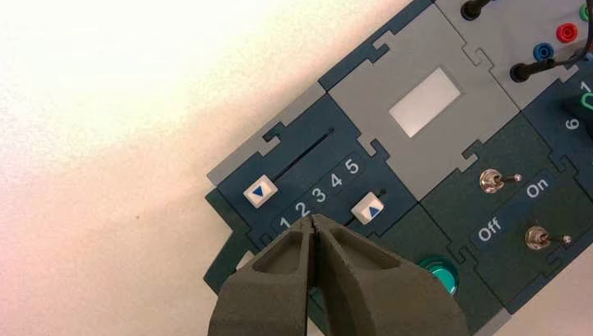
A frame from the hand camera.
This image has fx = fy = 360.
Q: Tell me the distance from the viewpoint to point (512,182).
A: 252 millimetres
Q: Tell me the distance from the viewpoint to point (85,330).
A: 310 millimetres
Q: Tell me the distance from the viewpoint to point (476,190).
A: 251 millimetres
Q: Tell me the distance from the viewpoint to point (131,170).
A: 312 millimetres
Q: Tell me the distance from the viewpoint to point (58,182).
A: 306 millimetres
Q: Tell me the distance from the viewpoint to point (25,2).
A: 301 millimetres
